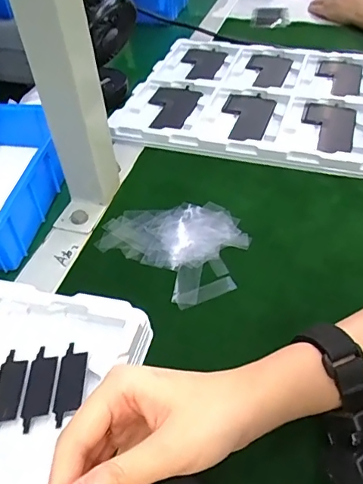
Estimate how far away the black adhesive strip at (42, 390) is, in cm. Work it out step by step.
Opposite edges: (43, 346), (25, 433)
True size ≈ 5.8 cm
Size in the image = √((43 - 25)² + (433 - 346)²) = 89 px
Focal length ≈ 460 px
Depth = focal length · true size / size in the image = 460 · 5.8 / 89 = 30.0 cm
